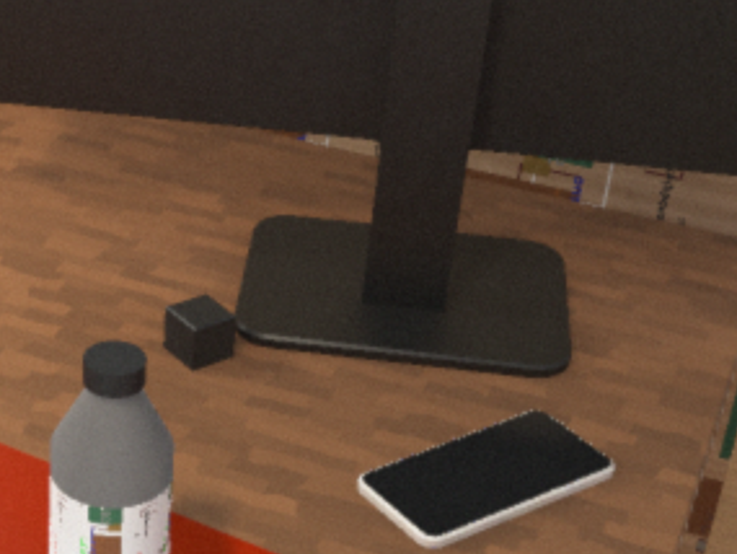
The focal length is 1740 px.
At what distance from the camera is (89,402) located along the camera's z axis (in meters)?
0.806

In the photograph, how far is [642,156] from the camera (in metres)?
1.140

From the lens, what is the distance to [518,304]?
119.3 centimetres

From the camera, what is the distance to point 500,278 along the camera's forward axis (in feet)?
4.005

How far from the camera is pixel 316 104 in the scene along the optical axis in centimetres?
113.2

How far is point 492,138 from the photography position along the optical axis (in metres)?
1.138

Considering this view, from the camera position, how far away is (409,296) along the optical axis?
1169 mm

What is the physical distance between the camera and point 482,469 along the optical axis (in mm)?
1027
